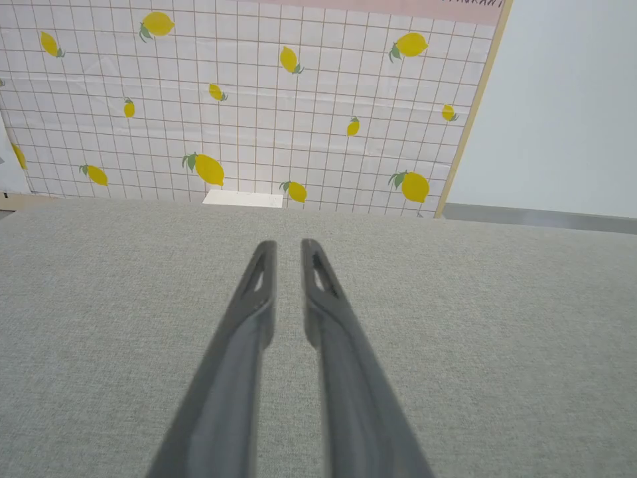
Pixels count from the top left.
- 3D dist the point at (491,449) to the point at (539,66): 44.1 inches
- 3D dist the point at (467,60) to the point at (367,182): 14.5 inches
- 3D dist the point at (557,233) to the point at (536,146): 31.1 inches
